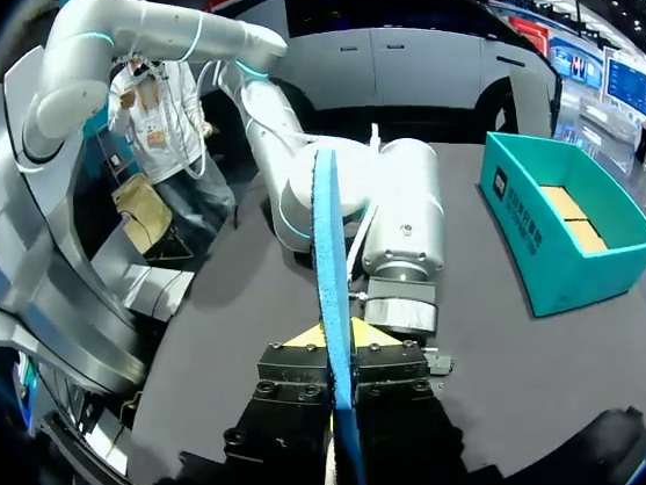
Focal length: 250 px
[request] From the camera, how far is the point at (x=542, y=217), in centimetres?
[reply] Roughly 24.4 cm.
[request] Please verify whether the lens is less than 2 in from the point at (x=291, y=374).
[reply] Nope.
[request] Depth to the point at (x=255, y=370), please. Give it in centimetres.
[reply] Roughly 30.6 cm.
